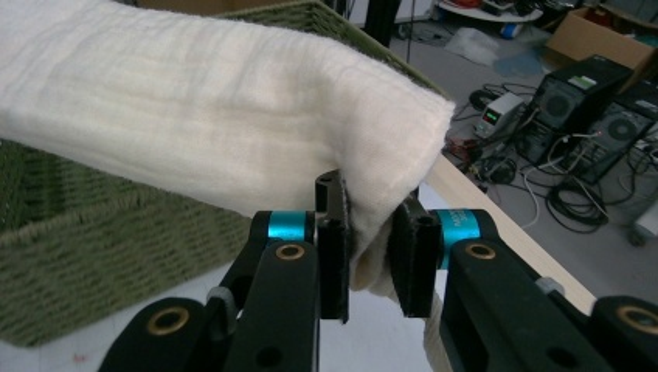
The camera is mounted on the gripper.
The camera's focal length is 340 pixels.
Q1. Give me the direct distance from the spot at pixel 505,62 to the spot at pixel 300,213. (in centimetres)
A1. around 247.0 centimetres

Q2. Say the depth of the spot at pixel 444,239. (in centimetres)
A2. around 7.8 centimetres

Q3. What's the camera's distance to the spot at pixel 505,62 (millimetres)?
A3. around 2135 millimetres

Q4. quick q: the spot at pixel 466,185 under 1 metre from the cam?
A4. yes

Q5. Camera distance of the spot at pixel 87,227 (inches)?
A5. around 7.8 inches

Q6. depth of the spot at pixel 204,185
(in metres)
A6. around 0.131 metres

